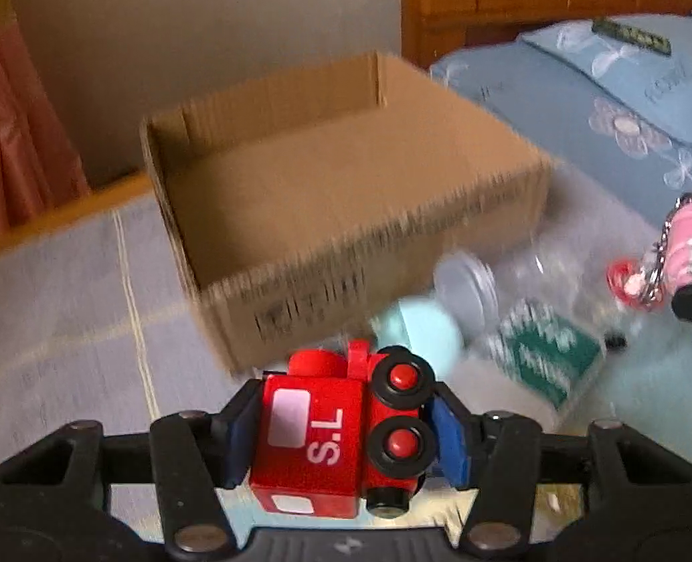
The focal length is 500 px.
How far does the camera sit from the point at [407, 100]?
46.4 centimetres

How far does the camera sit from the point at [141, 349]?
32.2 centimetres

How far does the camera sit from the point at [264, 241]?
36.3 centimetres

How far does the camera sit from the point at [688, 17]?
90.6 centimetres

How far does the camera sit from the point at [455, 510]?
23.9 centimetres

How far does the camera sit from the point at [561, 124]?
69.2 centimetres

